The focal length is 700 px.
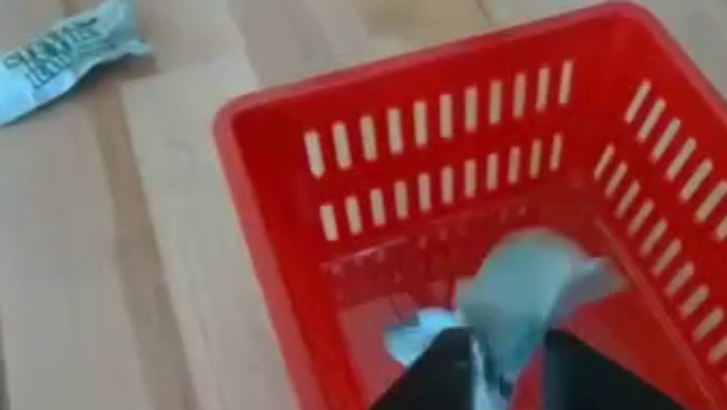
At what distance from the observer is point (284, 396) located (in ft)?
0.59

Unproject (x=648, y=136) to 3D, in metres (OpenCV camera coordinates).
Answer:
(0.076, -0.018, 0.179)

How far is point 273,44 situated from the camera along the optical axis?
0.849 feet

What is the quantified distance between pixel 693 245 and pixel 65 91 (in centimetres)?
20.6

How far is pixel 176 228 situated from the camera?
0.701ft

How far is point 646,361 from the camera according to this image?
17.7cm

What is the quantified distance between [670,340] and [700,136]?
0.186 feet

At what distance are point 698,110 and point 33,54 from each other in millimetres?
208

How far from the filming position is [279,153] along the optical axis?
171 millimetres

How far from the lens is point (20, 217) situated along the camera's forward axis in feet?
0.72

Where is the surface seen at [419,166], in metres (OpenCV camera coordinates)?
(0.015, -0.010, 0.188)

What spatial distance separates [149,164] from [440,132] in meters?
0.10

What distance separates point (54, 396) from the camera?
0.18m

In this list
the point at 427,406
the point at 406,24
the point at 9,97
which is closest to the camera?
the point at 427,406

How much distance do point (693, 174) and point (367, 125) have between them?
3.40 inches

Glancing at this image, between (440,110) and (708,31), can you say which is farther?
(708,31)

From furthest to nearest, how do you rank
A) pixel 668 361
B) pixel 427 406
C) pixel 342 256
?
pixel 342 256, pixel 668 361, pixel 427 406

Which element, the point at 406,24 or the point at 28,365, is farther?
the point at 406,24

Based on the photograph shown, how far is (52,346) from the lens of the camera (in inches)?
7.60

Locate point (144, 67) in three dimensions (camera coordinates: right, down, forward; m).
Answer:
(-0.075, -0.047, 0.254)

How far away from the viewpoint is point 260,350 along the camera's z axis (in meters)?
0.19

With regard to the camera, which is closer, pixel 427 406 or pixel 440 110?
pixel 427 406

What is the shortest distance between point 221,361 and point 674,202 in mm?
127
